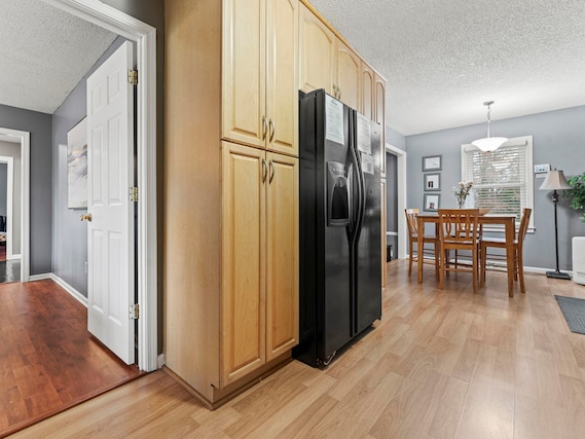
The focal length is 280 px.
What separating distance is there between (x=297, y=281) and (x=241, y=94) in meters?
1.14

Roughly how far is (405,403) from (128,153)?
6.92 feet

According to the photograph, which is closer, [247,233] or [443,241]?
[247,233]

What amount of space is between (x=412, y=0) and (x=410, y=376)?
2648 mm

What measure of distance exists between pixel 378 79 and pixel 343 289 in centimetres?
248

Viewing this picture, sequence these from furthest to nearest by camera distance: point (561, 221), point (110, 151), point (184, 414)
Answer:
point (561, 221)
point (110, 151)
point (184, 414)

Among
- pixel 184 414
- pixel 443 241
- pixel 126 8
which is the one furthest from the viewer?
pixel 443 241

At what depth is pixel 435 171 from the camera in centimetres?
530

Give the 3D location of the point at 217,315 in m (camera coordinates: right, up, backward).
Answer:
(-0.37, -0.47, -1.35)

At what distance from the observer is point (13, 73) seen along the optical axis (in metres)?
3.01

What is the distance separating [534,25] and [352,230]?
242 centimetres

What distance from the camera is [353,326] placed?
1.98 metres

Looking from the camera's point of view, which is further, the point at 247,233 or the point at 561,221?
the point at 561,221

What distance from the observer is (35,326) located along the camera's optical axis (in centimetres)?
240

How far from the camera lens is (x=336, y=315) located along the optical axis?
180 centimetres

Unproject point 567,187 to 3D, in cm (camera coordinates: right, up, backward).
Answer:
(388, 45, -390)

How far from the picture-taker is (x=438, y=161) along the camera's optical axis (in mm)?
5267

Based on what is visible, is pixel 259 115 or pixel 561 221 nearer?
pixel 259 115

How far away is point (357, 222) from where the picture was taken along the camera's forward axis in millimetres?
1954

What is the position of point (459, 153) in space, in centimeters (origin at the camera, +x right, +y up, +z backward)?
(304, 120, -506)

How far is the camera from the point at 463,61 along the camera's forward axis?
2.93 m

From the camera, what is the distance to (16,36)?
2.38m

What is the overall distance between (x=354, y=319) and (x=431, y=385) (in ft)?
1.94
